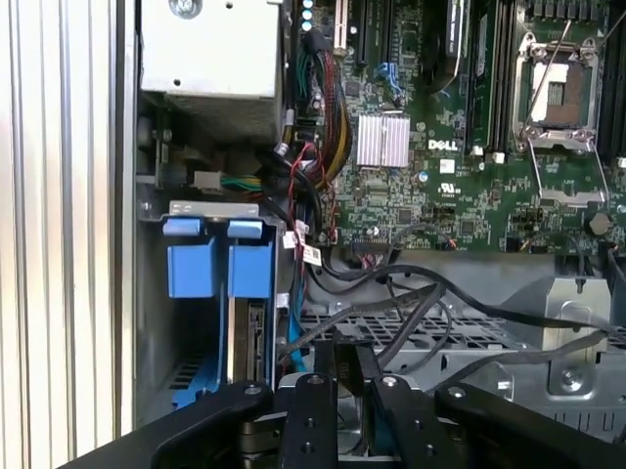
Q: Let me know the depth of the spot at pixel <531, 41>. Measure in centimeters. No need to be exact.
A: 33 cm
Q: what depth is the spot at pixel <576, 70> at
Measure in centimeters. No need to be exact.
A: 34 cm
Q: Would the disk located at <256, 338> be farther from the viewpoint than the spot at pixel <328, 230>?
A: No
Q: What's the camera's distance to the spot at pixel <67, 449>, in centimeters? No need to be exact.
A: 35 cm
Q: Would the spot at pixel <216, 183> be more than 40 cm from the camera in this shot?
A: No
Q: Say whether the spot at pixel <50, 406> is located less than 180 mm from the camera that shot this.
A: No
